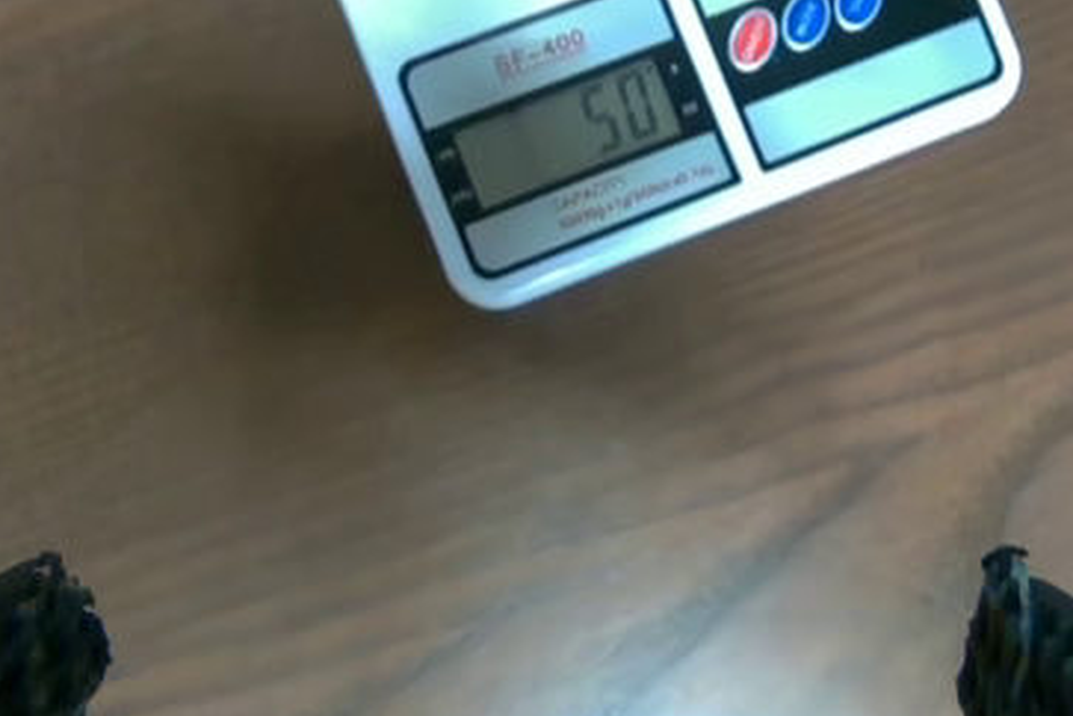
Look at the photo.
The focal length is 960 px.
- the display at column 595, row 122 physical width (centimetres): 2.0
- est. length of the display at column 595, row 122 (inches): 2.0
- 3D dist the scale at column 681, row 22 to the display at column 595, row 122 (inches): 1.3
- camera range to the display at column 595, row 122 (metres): 0.227
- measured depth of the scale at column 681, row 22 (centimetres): 23.2
